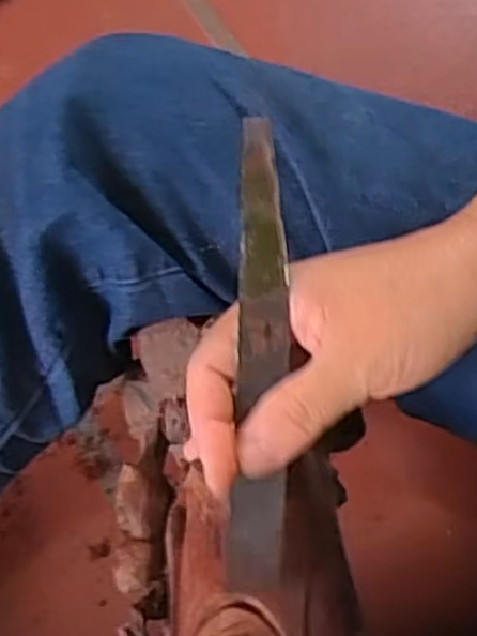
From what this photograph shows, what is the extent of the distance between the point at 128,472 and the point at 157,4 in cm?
44.2

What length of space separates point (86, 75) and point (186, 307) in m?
0.114

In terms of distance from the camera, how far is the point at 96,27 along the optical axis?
67.3 cm

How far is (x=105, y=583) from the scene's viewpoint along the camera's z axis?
53.2 centimetres

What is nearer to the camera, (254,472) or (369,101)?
(254,472)

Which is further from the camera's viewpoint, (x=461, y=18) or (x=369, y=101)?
(x=461, y=18)

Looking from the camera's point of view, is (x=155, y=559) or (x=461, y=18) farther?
(x=461, y=18)

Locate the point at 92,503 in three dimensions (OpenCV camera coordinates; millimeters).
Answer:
(-95, 119, 546)

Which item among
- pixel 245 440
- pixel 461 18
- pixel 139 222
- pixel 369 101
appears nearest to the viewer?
pixel 245 440

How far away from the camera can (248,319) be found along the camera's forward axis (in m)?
0.294

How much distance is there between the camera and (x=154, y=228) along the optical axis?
0.350m

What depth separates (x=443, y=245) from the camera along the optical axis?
29.1 cm

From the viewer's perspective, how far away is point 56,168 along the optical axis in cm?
33.9

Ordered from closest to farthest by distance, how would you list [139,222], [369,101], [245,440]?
[245,440] → [139,222] → [369,101]

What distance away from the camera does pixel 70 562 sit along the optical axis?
0.536 metres

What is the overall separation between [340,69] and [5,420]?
40.4cm

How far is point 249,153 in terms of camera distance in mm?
283

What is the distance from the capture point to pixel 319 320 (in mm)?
290

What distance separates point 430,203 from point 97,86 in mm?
158

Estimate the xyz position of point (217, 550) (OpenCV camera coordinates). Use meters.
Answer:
(-0.008, 0.091, 0.334)

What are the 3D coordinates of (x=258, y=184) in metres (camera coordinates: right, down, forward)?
(0.007, -0.048, 0.287)

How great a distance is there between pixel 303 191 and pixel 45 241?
0.113 meters

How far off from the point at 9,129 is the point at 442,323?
0.210 m
